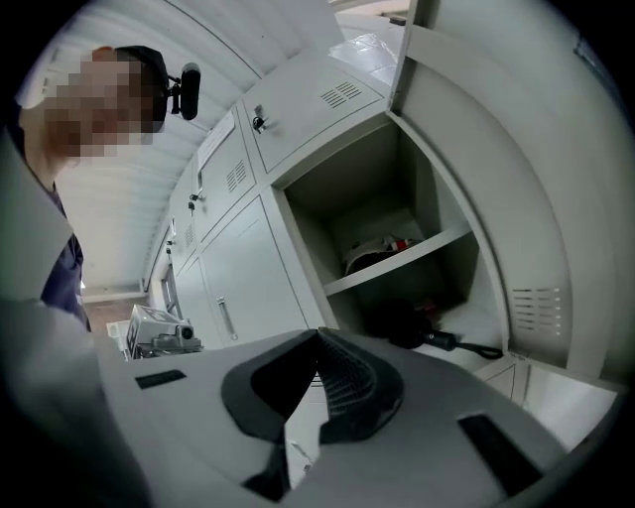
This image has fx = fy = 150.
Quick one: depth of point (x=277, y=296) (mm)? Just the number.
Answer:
249
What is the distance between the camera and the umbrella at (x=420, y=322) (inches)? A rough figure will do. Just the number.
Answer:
11
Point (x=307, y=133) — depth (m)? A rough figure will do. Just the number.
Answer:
0.23
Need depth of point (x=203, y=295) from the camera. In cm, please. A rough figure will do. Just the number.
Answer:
37
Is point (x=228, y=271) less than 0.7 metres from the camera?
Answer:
yep
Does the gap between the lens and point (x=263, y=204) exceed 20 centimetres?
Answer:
yep
